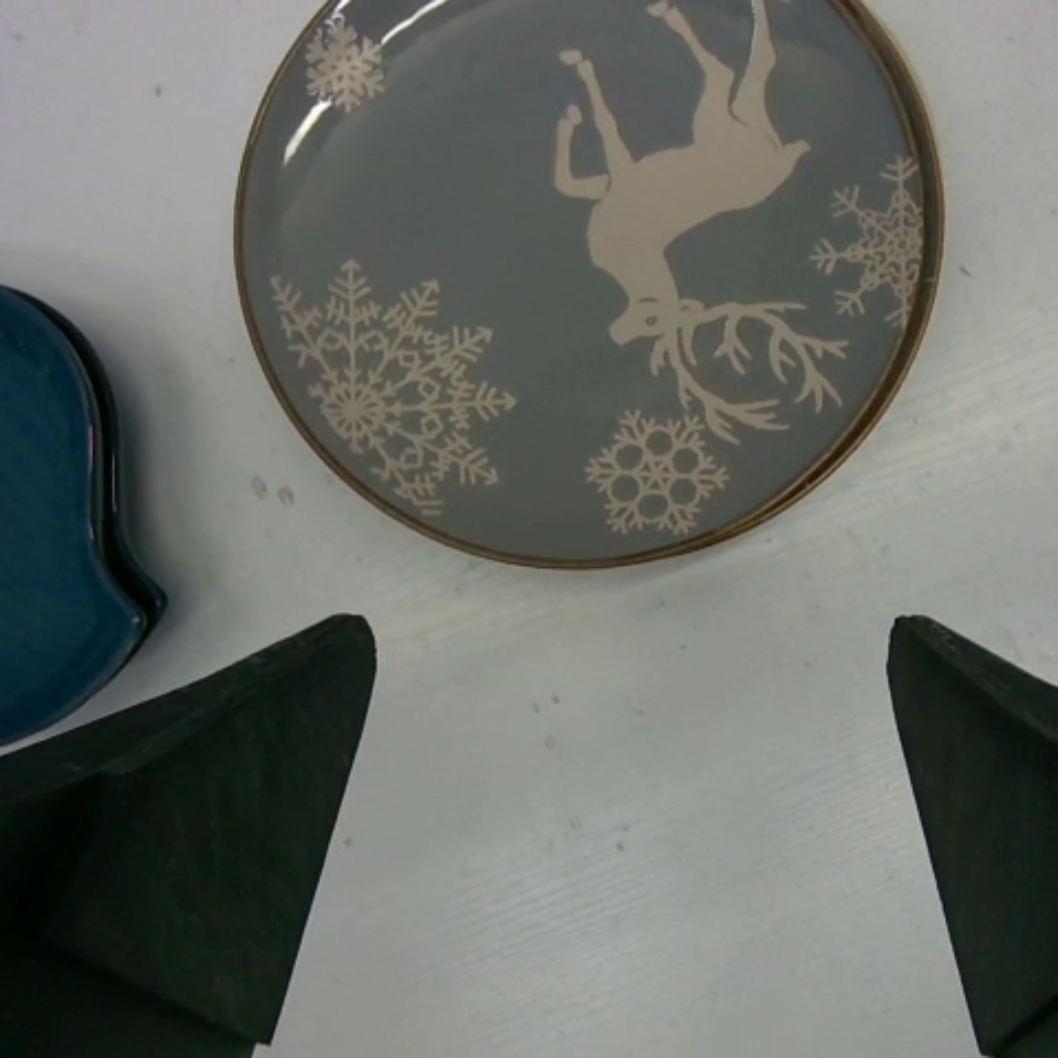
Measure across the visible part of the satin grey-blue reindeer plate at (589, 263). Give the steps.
Actual span ≈ 21.1 cm
Edges: (241, 283), (935, 283)
Span in the image = 935 - 241 = 694 px
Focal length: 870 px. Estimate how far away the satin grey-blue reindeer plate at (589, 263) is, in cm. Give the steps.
Depth = focal length * actual span / span in the image = 870 * 21.1 / 694 = 26.5 cm
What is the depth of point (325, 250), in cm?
27.1
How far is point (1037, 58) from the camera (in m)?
0.311
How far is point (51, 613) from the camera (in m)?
0.297
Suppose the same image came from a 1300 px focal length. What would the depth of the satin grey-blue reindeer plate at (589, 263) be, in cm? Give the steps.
Depth = focal length * actual span / span in the image = 1300 * 21.1 / 694 = 39.5 cm
